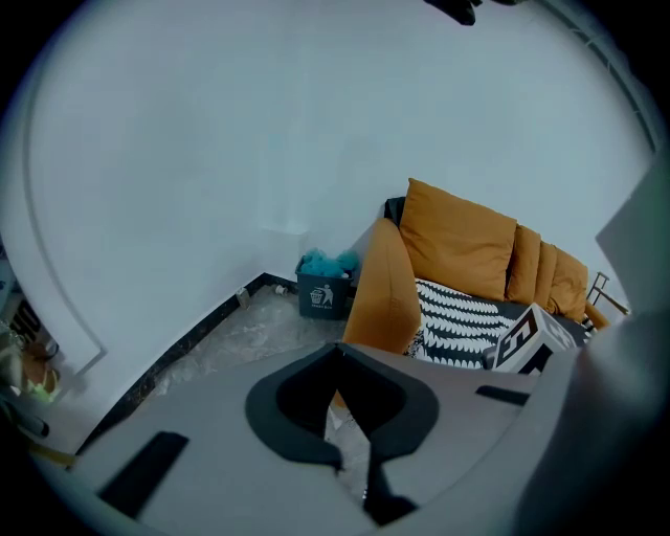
Input: Between pixel x=422, y=253 and pixel x=291, y=345, how far is it?
(A) 66.7 centimetres (B) 126.7 centimetres (C) 35.1 centimetres
Output: (A) 66.7 centimetres
Input: Give the range difference of pixel x=225, y=271 relative to pixel x=408, y=304.
(A) 215.0 centimetres (B) 50.6 centimetres (C) 81.9 centimetres (D) 132.7 centimetres
Output: (B) 50.6 centimetres
Input: Please tell me the depth of pixel x=337, y=226 as seen from the camera.
(A) 81.2 centimetres (B) 46.6 centimetres
Output: (A) 81.2 centimetres
Input: In the actual world, pixel x=225, y=271 is how far from pixel x=297, y=321?
(A) 181.6 centimetres (B) 22.1 centimetres (C) 44.6 centimetres (D) 89.9 centimetres
Output: (C) 44.6 centimetres
Input: What distance is pixel x=406, y=314 from the camera at?
(A) 6.0 centimetres (B) 10.4 centimetres (C) 18.0 centimetres
Output: (C) 18.0 centimetres
Input: What's farther from the viewpoint: pixel x=297, y=321 or pixel x=422, y=253?
(A) pixel x=297, y=321 (B) pixel x=422, y=253
Output: (A) pixel x=297, y=321
Input: I want to know how far pixel x=291, y=345 is from the camera.
(A) 66.3 centimetres (B) 43.5 centimetres
Output: (A) 66.3 centimetres
Input: Estimate, in the real 3D scene, the distance from pixel x=337, y=226 to pixel x=408, y=304.
(A) 42.9 centimetres (B) 109.0 centimetres (C) 68.4 centimetres
Output: (C) 68.4 centimetres
